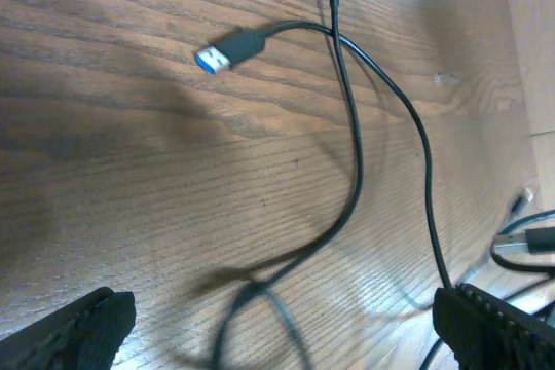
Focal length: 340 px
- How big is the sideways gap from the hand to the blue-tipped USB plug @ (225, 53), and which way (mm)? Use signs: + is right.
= -31
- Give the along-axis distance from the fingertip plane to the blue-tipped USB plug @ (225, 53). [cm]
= 12
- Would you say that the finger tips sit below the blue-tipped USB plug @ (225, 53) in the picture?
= yes
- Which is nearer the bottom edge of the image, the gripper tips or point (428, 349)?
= point (428, 349)
